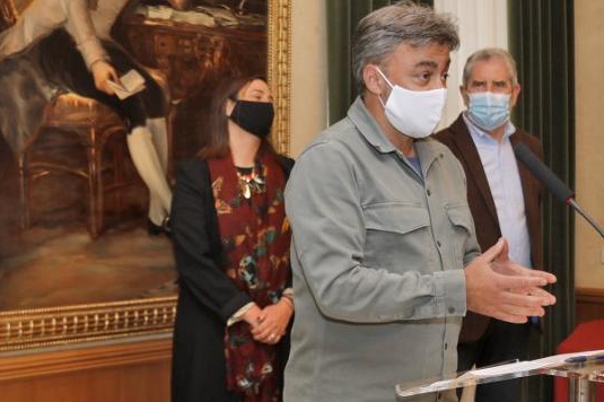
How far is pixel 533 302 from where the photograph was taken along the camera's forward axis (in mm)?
1662

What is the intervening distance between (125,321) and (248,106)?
802 millimetres

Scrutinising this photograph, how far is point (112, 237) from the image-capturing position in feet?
10.3

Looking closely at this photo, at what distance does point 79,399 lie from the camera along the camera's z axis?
308 centimetres

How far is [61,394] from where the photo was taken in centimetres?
304

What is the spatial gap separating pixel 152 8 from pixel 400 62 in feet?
4.80

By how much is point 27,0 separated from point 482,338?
5.91 feet

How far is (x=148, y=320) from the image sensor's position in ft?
10.7

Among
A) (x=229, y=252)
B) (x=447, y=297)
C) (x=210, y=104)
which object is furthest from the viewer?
(x=210, y=104)

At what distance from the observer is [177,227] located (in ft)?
9.43

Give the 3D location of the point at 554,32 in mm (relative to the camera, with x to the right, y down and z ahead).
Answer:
(1163, -787, 4973)

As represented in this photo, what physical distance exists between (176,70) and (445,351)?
1645mm

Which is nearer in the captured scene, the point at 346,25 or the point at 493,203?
the point at 493,203

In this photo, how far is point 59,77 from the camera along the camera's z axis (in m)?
2.99

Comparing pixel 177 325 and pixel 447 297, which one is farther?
pixel 177 325

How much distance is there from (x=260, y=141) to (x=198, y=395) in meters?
0.79

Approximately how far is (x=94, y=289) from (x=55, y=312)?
164 mm

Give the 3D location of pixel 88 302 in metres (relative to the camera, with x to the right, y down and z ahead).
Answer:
(-0.66, 0.31, 3.09)

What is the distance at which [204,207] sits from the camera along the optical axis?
289cm

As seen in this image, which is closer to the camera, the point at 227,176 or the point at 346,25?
the point at 227,176

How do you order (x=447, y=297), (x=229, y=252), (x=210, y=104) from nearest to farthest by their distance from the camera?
(x=447, y=297) < (x=229, y=252) < (x=210, y=104)

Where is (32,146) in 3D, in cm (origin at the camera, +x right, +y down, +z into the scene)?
(-79, -16, 293)

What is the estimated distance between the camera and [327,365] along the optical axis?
1.96 metres
